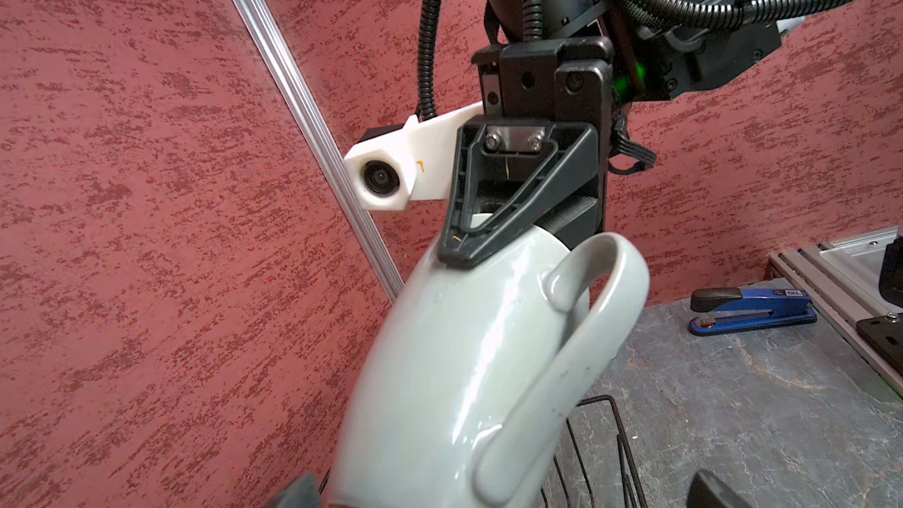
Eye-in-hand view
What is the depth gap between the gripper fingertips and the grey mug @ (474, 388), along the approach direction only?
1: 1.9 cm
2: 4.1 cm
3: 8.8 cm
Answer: 1
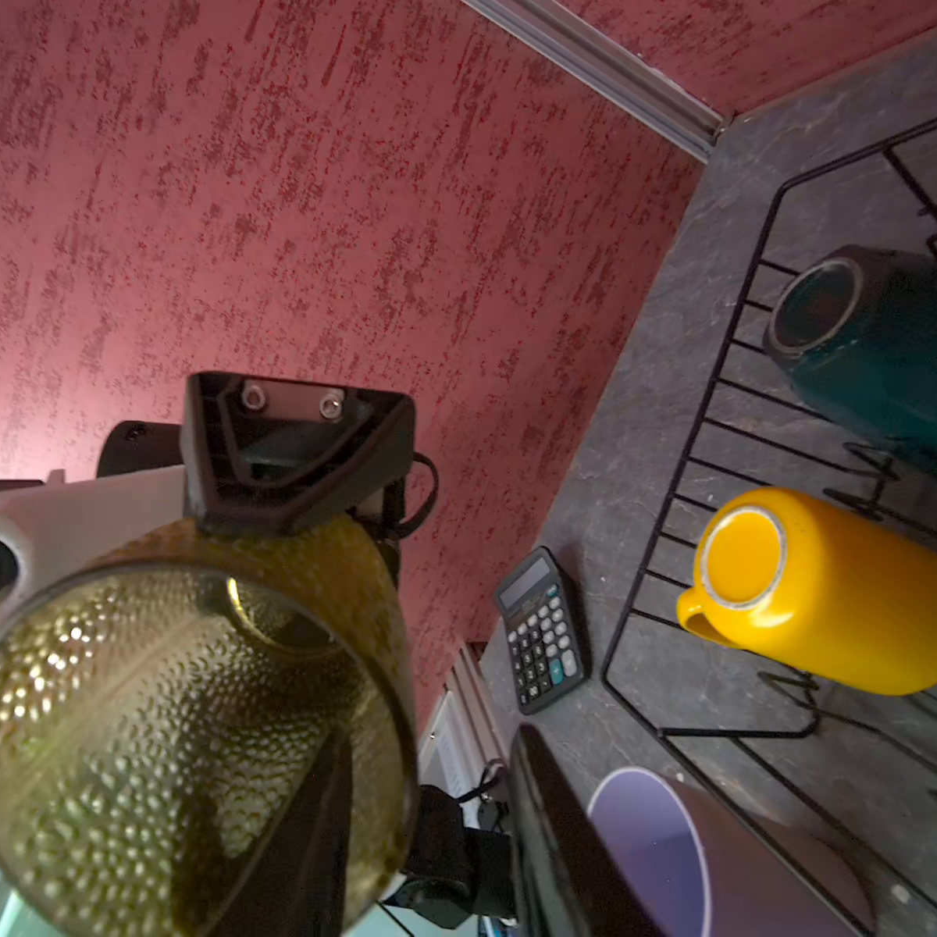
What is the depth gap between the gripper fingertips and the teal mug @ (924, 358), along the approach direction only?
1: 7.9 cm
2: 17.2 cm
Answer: 2
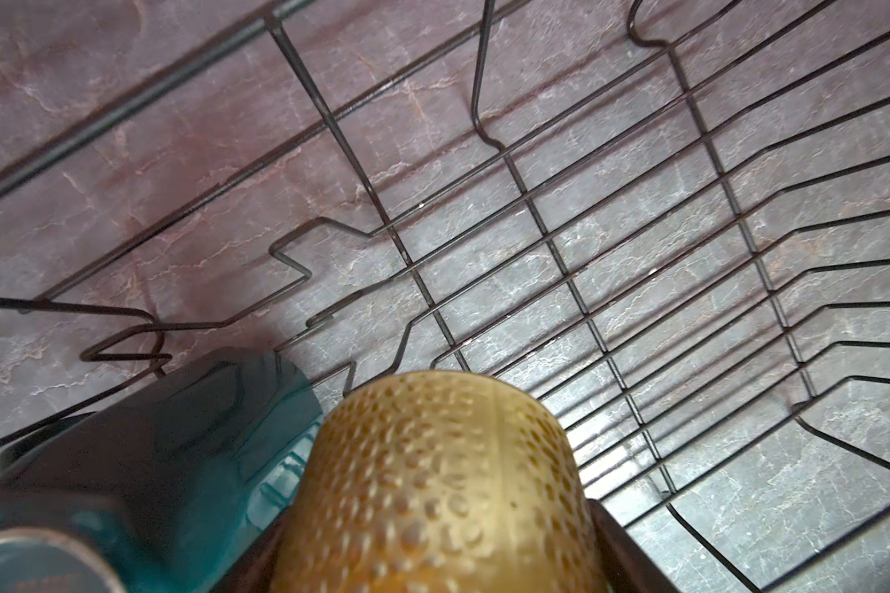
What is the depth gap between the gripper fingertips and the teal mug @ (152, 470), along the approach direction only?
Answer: 1.2 cm
